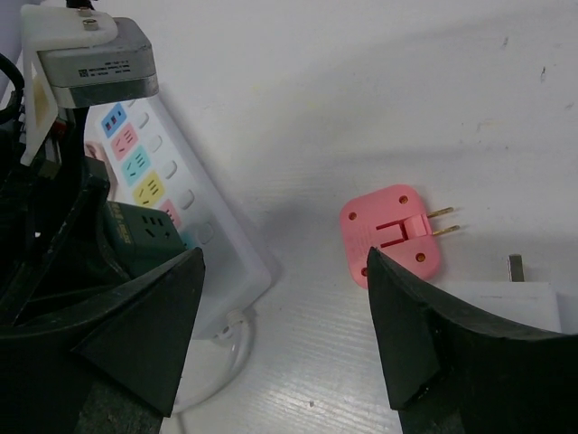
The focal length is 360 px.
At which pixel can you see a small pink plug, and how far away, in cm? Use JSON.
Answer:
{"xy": [391, 233], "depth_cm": 23.0}

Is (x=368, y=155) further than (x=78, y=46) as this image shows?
Yes

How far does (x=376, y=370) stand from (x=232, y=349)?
0.372ft

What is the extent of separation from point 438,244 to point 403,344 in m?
0.148

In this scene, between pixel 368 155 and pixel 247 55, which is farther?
pixel 247 55

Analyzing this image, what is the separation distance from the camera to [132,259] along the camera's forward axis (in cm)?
22.4

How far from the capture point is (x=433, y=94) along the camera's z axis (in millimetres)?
262

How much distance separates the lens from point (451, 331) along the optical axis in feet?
0.224

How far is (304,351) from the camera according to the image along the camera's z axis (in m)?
0.250

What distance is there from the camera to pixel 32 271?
0.168 meters

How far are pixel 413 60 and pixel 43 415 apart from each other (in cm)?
30.0

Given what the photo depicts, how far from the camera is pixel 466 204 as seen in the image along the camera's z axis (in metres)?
0.228

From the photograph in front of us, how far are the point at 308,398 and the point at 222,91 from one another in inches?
11.79

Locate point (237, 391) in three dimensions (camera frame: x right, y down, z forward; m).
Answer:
(-0.044, 0.133, 0.265)

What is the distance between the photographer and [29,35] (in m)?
0.136

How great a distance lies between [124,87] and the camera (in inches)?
6.07

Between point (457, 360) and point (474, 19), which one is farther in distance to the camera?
point (474, 19)

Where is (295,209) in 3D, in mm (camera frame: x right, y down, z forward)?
(0, -5, 288)
